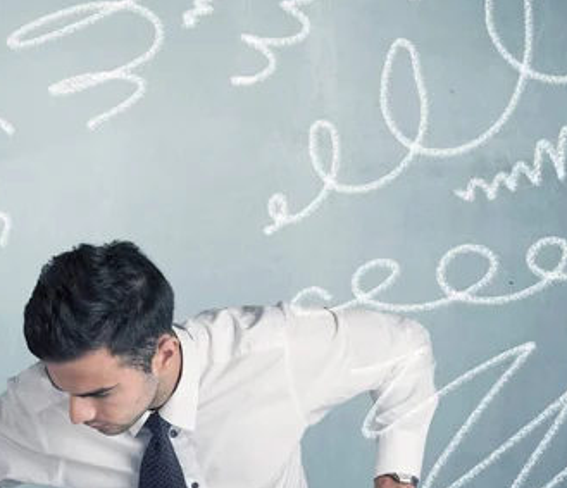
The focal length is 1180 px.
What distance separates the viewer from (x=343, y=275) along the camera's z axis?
10.6 ft

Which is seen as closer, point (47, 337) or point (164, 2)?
point (47, 337)

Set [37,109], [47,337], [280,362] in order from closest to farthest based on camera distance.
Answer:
1. [47,337]
2. [280,362]
3. [37,109]

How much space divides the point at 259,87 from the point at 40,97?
1.93ft

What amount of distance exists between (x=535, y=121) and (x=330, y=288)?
2.32ft

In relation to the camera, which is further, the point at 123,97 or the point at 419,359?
the point at 123,97

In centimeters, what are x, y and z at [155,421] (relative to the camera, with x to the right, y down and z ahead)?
(-22, 31, 206)

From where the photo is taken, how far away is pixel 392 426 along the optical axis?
7.40ft

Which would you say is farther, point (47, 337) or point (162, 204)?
point (162, 204)

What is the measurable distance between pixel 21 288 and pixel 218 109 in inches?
28.4

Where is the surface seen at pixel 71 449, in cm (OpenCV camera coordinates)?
(-38, 37, 206)

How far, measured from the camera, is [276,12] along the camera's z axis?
125 inches

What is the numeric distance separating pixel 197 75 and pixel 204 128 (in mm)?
143

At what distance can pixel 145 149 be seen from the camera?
317 centimetres

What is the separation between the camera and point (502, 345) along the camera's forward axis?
10.7ft

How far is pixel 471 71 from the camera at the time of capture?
3.23 meters

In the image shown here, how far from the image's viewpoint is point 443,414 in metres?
3.26

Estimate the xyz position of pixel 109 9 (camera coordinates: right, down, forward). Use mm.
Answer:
(-466, -626, 3152)

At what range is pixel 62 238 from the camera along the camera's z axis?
124 inches

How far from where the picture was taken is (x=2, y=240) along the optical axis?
3145 millimetres

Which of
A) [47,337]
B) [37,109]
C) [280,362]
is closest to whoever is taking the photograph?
[47,337]

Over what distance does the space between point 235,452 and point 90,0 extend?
145 centimetres

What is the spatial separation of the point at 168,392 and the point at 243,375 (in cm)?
21
